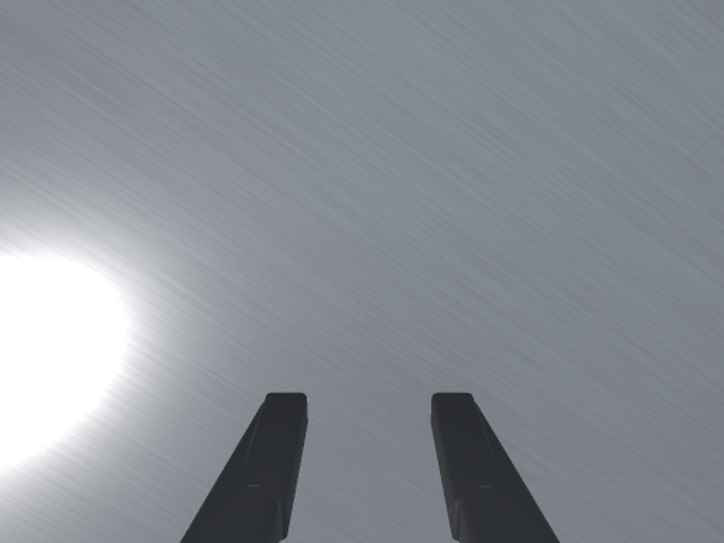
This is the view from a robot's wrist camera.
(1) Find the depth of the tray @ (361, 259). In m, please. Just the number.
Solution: 0.096
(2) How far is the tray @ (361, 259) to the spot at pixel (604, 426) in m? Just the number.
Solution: 0.058
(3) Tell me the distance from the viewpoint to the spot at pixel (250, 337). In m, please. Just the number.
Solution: 0.100
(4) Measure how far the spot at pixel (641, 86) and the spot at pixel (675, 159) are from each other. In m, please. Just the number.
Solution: 0.014
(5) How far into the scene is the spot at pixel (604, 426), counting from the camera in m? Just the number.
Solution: 0.103
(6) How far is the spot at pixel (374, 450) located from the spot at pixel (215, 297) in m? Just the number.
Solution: 0.044
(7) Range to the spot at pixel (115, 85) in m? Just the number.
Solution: 0.089
